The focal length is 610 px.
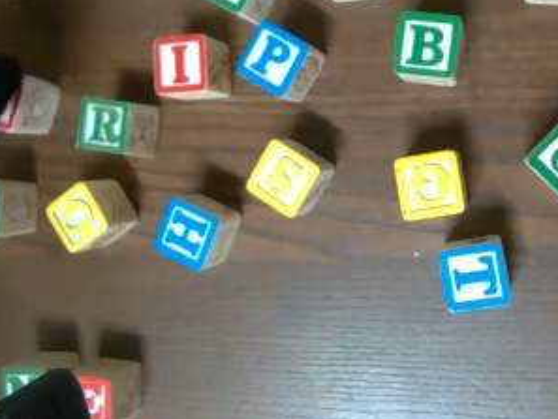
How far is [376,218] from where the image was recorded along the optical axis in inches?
12.75

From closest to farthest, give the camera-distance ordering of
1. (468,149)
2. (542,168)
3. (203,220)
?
(542,168) → (468,149) → (203,220)

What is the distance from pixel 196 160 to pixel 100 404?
144 mm

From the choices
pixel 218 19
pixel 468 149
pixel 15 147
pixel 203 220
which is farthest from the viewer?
pixel 15 147

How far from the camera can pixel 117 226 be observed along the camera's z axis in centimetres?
35.8

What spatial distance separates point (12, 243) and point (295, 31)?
0.729 ft

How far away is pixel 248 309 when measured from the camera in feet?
1.164

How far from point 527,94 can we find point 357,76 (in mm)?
89

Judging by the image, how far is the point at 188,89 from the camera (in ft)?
1.065

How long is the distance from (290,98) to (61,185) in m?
0.159

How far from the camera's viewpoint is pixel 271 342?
1.152 feet

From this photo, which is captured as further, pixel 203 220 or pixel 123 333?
pixel 123 333

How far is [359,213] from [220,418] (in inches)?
5.73

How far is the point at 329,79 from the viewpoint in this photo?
0.328 m

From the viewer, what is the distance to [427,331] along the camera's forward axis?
0.319m

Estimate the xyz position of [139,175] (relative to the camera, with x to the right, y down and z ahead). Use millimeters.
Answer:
(-79, -20, 373)

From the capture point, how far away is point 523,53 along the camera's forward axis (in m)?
0.290

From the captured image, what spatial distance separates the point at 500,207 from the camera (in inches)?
11.80

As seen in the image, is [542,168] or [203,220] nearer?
[542,168]

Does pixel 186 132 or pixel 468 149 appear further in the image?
pixel 186 132

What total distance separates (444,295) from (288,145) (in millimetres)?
113

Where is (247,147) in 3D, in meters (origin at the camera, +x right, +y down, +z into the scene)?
(-0.016, -0.035, 0.347)

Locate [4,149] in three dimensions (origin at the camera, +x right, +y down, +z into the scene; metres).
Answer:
(-0.166, -0.038, 0.405)
